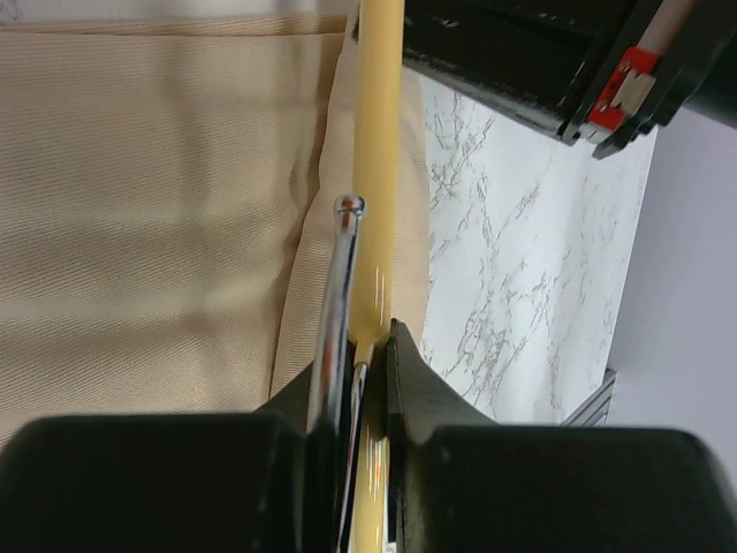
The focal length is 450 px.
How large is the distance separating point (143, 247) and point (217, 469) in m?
0.150

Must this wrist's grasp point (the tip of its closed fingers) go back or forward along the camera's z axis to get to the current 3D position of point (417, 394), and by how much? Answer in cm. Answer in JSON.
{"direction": "back", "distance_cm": 6.1}

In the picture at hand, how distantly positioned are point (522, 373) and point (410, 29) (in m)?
0.362

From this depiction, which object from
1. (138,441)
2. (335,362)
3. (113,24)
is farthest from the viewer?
(113,24)

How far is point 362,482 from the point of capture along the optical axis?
0.114 metres

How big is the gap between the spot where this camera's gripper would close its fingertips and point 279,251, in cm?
7.4

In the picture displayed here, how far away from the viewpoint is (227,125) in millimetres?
172

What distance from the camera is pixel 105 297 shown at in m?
0.157

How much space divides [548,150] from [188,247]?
0.977 ft

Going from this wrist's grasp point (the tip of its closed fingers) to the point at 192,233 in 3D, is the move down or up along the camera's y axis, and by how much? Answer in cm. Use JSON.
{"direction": "up", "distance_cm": 3.6}

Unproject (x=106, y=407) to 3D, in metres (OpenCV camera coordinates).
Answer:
(-0.100, 0.048, 0.166)

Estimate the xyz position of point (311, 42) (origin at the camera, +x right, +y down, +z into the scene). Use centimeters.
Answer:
(-2.7, -10.0, 18.8)

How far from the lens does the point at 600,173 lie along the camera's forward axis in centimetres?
45.1

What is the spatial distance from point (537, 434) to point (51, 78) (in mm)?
162

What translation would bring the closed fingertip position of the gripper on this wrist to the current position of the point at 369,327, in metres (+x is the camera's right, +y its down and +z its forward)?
(0.000, -0.006, -0.031)

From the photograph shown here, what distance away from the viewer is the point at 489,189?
31.4cm

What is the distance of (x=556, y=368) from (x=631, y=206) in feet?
0.732

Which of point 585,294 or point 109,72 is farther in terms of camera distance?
point 585,294

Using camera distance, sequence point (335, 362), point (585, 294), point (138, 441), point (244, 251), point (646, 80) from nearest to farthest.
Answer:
point (138, 441)
point (335, 362)
point (646, 80)
point (244, 251)
point (585, 294)

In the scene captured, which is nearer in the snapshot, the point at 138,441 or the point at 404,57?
the point at 138,441

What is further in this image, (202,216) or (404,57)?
(202,216)

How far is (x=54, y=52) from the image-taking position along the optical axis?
0.131 m

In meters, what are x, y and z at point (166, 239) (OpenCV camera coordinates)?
(-0.078, -0.015, 0.167)

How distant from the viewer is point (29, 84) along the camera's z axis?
0.129 m

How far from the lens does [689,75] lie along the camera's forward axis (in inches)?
4.30

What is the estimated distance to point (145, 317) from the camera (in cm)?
16.9

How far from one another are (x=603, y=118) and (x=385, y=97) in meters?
0.060
